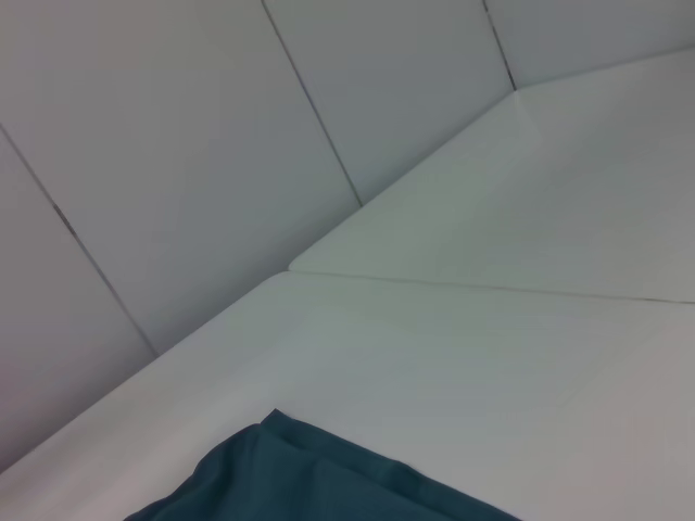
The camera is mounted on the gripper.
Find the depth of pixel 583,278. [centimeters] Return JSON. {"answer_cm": 56.4}
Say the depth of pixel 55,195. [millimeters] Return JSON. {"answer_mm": 840}
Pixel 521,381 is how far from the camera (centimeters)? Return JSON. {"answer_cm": 48.1}
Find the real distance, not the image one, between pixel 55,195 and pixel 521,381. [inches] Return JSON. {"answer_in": 25.1}
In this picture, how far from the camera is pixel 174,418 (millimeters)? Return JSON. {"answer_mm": 694}
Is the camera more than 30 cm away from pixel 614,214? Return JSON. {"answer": true}
